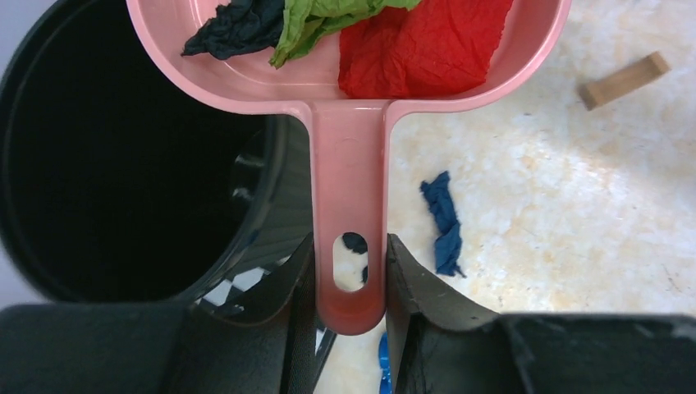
How much more distant from the viewpoint is pixel 631,89 than pixel 402,374, in inches? Answer in JSON.
Answer: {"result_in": 12.0}
distance camera pixel 565,138
Use inches. Answer in JSON.
Answer: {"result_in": 16.1}
Pick the farther one: pixel 496,103 or pixel 56,99. Answer in JSON.
Answer: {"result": "pixel 496,103"}
How far into the scene is pixel 516,260, counting from the camera, in inches? Answer in JSON.
Answer: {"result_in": 16.2}
How far does pixel 477,40 lie from the point of view of this shot, in inches? Answer in JSON.
Answer: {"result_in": 4.9}
Work out how far pixel 496,103 is from pixel 631,89. Use inches. Answer in JSON.
Answer: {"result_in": 5.5}
